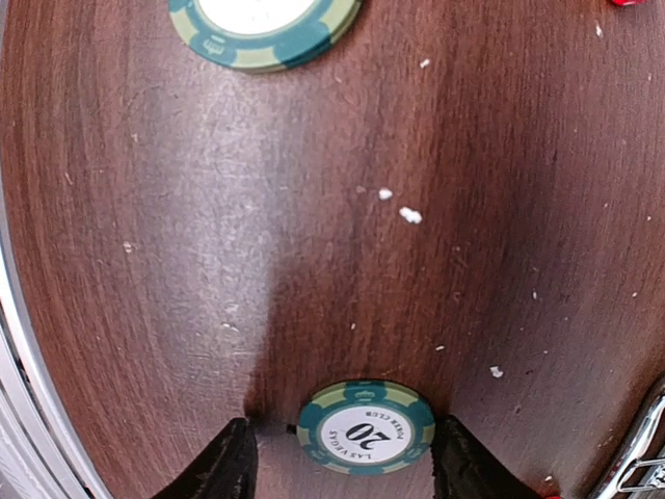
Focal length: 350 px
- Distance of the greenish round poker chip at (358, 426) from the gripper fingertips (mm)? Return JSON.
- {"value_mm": 8}
